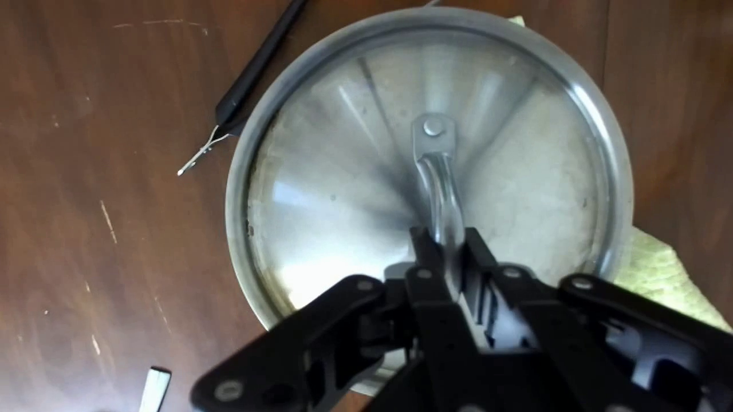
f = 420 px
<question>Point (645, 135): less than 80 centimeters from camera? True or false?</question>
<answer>True</answer>
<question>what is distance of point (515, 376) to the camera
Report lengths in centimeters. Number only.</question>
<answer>8.8</answer>
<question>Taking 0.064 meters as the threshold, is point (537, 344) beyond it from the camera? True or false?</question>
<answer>True</answer>
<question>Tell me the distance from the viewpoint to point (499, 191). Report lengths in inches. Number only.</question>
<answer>7.0</answer>
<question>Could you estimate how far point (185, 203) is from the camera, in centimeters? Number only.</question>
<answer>33.5</answer>
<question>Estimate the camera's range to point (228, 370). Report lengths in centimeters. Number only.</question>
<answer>8.8</answer>
